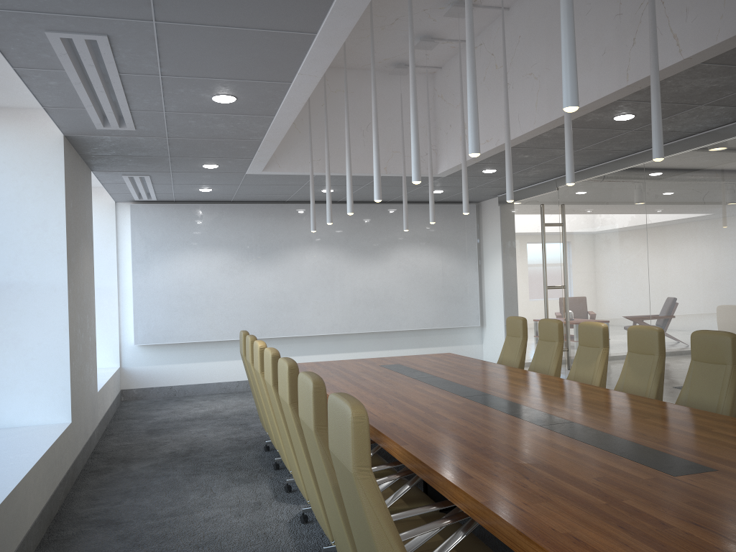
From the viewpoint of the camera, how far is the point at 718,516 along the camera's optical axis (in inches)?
100

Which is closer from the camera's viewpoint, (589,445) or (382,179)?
(589,445)

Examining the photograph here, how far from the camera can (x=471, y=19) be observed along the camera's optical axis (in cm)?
384

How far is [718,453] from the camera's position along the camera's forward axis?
3431 mm

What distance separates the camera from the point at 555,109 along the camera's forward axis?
647 cm

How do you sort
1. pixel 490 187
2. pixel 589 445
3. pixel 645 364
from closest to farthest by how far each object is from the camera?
pixel 589 445
pixel 645 364
pixel 490 187

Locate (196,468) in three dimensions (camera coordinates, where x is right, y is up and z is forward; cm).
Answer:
(-181, -204, 672)

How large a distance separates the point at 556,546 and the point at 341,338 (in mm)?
10074

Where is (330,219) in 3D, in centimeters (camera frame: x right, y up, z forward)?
(-45, 68, 766)

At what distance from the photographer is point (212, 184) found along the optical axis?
9.74 meters

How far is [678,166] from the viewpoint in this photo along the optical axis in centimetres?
779

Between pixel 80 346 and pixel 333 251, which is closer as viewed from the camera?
pixel 80 346

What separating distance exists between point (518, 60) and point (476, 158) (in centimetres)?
153

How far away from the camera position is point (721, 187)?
23.5 ft

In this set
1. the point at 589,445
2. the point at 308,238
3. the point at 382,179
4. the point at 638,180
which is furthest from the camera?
the point at 308,238

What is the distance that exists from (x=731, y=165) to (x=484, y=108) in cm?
285

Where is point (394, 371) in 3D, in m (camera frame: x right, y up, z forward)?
(0.30, -1.07, 7.12)

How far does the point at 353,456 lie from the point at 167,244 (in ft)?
31.4

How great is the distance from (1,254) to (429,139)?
4969 mm

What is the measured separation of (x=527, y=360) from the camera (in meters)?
11.4

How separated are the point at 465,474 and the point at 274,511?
8.73 ft

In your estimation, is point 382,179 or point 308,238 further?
point 308,238

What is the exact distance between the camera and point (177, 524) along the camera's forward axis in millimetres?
5138
